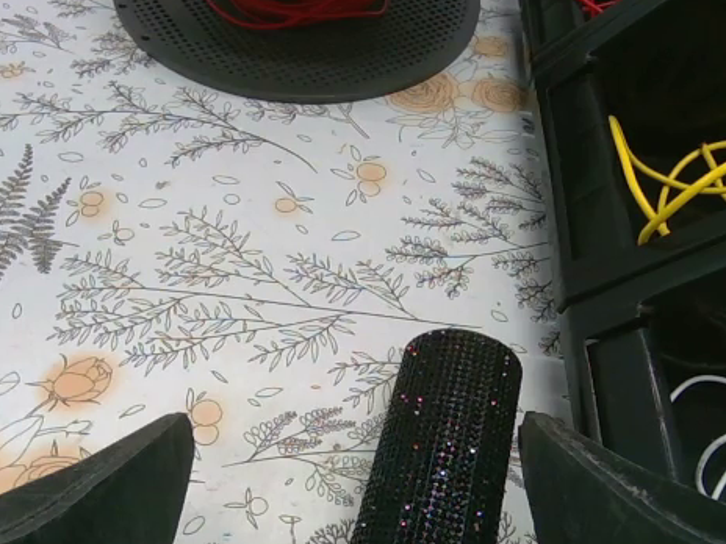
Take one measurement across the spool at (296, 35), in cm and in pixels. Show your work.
Actual size ≈ 17.4 cm
Endpoints: (132, 35), (471, 35)
Apparent size = 471 - 132 = 339 px
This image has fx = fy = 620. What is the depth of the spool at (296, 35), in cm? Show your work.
Distance from the camera = focal length × actual size / apparent size = 620 × 17.4 / 339 = 31.8 cm
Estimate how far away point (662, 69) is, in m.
0.247
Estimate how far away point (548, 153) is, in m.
0.240
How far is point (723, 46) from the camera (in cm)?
23.8
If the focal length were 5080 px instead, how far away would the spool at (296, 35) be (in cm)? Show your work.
Distance from the camera = focal length × actual size / apparent size = 5080 × 17.4 / 339 = 260.7 cm
